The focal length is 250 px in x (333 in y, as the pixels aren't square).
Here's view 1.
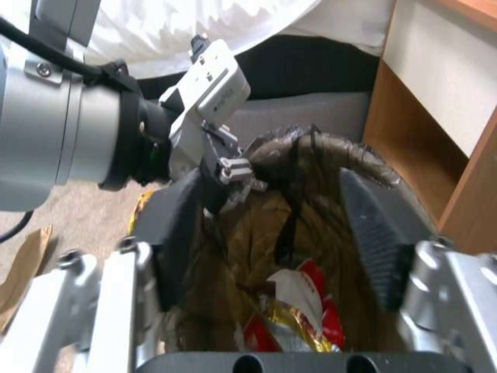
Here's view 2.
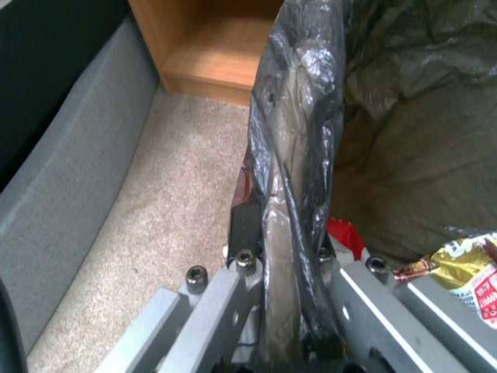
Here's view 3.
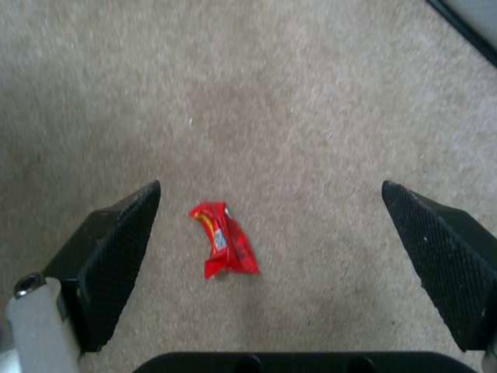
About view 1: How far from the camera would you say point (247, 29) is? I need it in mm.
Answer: About 647 mm
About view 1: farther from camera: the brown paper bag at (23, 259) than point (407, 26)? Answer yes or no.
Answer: Yes
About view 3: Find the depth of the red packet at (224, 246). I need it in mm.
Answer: About 232 mm
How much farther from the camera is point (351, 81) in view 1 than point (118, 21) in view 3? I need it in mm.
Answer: 460 mm
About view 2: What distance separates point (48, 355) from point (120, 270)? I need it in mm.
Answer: About 180 mm
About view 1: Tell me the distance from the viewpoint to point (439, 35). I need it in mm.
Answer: About 498 mm
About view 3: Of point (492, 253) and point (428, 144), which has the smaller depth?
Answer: Point (492, 253)
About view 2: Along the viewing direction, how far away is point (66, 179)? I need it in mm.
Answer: About 506 mm
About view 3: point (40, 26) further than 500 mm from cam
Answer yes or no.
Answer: No
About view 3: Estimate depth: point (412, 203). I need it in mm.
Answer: About 97 mm
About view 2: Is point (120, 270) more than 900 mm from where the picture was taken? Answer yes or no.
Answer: No
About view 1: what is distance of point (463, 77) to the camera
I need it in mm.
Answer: About 449 mm
